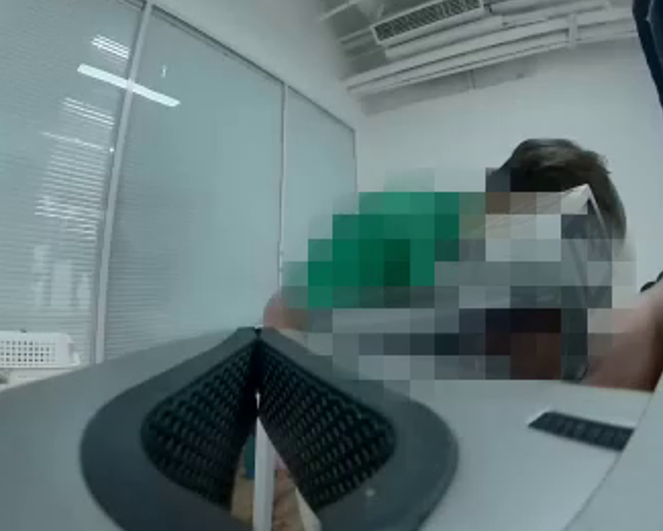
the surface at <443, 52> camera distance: 202.0 cm
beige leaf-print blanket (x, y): Beige leaf-print blanket not visible
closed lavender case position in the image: Not in this picture
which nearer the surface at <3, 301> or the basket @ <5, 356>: The basket @ <5, 356>
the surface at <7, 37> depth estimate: 48.7 cm
